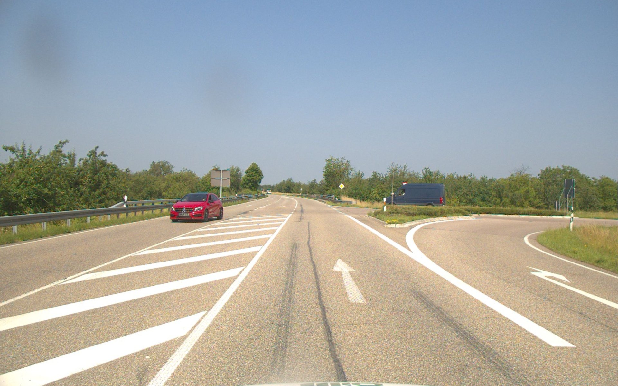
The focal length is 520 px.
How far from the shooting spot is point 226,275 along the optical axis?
9734mm

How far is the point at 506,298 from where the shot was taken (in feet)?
26.8

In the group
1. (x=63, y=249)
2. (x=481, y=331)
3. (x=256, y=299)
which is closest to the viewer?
(x=481, y=331)

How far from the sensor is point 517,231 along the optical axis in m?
25.8

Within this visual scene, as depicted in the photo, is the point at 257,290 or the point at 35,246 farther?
the point at 35,246

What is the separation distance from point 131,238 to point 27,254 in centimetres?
445

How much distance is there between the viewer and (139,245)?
14.9m

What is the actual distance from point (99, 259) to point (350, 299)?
22.1 feet

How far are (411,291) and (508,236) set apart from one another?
15.7 meters

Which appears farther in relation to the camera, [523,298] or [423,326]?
[523,298]

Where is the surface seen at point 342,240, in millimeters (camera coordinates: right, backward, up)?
(959, -17212, -1609)

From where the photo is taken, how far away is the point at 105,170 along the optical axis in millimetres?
34896

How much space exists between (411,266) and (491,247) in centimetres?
643

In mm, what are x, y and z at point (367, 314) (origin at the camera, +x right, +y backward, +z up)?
(691, -6713, -1539)

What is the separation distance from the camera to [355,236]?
1874 cm

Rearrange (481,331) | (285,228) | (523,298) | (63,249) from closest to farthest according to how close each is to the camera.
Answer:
(481,331) → (523,298) → (63,249) → (285,228)

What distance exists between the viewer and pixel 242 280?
929cm

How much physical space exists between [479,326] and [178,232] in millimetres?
15004

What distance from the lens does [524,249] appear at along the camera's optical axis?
54.9 ft

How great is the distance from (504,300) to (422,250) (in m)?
6.89

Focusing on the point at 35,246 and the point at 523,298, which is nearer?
the point at 523,298

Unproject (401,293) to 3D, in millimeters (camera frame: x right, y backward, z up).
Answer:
(1385, -8249, -1568)

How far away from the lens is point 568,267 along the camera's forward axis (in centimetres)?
1277
